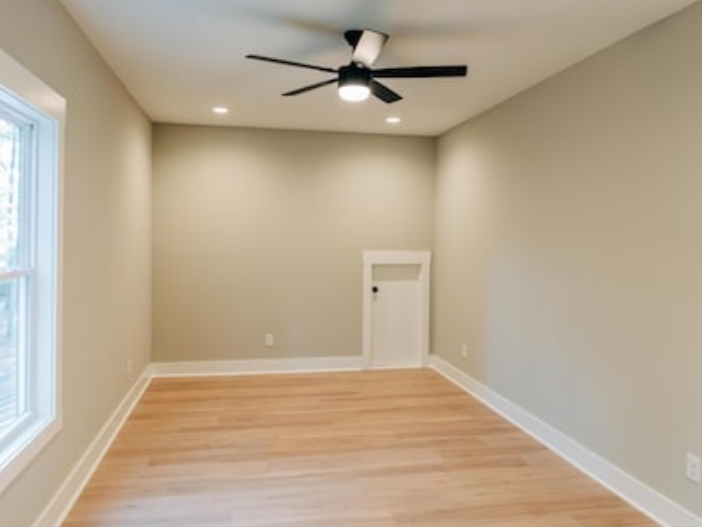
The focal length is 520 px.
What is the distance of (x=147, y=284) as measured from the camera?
5002 mm

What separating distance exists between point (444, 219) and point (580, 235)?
2.21 meters

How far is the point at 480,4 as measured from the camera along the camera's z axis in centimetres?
251

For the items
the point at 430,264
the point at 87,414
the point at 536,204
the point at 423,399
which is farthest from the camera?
the point at 430,264

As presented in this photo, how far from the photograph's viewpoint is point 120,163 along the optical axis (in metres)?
3.81

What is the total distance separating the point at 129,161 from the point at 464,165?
3.10 meters

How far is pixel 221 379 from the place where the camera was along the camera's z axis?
17.2 ft

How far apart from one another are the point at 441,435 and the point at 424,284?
220cm

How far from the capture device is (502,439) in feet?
12.7

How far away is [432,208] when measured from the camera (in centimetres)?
582

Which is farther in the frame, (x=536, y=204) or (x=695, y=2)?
(x=536, y=204)

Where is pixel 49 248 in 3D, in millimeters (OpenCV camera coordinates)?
(-1473, -78, 2486)

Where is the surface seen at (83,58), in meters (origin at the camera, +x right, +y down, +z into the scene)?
(-1.54, -1.19, 2.90)

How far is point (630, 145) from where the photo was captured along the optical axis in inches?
117

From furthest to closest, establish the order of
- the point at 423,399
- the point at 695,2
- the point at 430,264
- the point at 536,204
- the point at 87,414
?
the point at 430,264 → the point at 423,399 → the point at 536,204 → the point at 87,414 → the point at 695,2

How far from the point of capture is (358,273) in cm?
568

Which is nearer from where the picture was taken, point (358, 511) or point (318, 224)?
point (358, 511)

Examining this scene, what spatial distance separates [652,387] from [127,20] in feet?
11.3

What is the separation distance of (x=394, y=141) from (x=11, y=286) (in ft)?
13.7

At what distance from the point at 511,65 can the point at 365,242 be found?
8.73ft

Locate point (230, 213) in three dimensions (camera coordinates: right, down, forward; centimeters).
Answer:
(-127, -53, 536)

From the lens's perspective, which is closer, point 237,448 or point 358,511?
point 358,511

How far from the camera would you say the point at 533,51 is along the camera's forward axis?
3.16 meters
